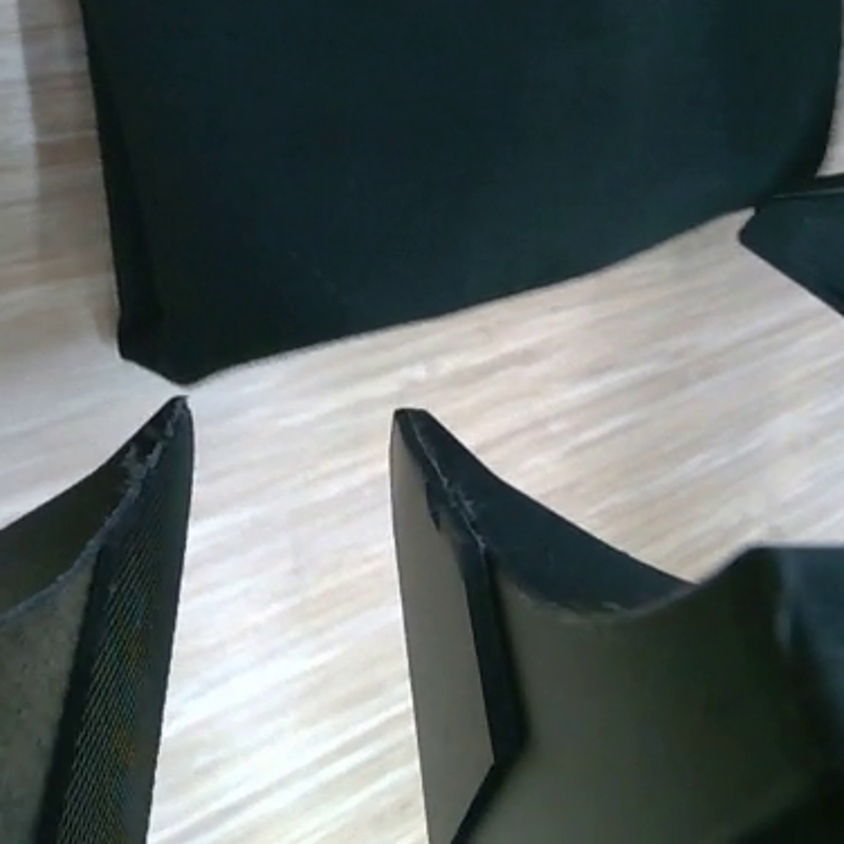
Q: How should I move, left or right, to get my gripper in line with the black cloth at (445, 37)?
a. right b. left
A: a
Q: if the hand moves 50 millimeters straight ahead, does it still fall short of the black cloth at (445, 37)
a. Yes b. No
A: a
